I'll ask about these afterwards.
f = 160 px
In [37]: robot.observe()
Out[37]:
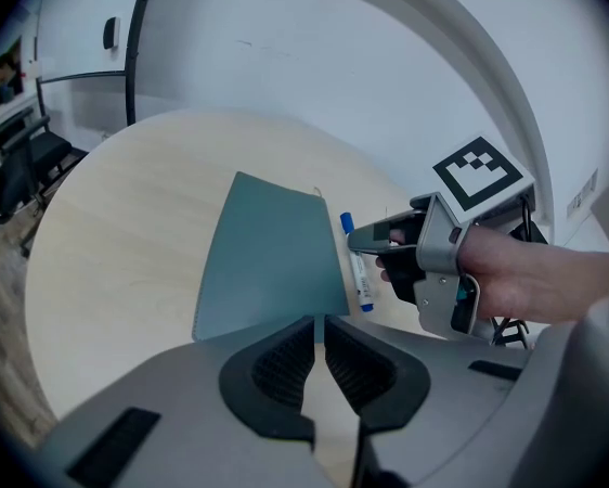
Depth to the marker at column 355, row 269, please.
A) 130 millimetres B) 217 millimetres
B

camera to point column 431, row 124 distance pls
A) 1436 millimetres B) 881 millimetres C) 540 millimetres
C

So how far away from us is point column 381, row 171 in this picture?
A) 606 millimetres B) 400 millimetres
A

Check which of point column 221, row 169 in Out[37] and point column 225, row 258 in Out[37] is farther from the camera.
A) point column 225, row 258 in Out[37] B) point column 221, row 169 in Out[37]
B

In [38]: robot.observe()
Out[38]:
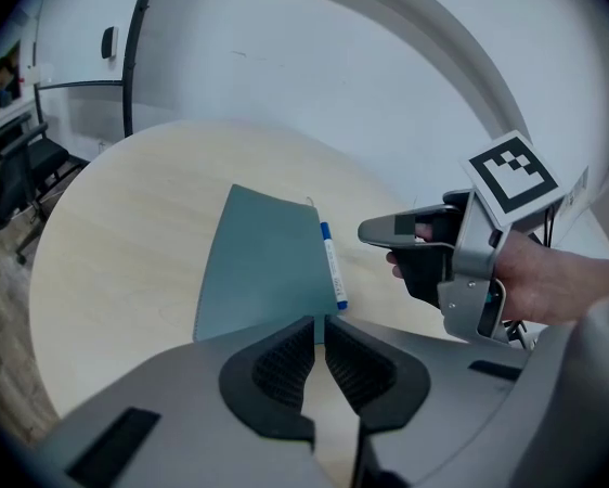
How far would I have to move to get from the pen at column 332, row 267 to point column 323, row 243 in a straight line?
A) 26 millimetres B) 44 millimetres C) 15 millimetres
B

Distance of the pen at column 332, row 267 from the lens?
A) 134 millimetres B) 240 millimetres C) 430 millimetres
B

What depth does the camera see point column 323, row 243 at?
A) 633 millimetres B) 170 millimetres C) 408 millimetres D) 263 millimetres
D

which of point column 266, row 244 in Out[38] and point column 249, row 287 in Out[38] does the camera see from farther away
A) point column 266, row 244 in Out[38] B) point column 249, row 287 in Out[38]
A

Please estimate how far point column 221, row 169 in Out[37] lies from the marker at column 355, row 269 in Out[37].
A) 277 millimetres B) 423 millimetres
A

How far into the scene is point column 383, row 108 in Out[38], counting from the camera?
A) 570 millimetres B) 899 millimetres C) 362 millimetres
A

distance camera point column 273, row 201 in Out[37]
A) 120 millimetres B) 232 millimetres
B

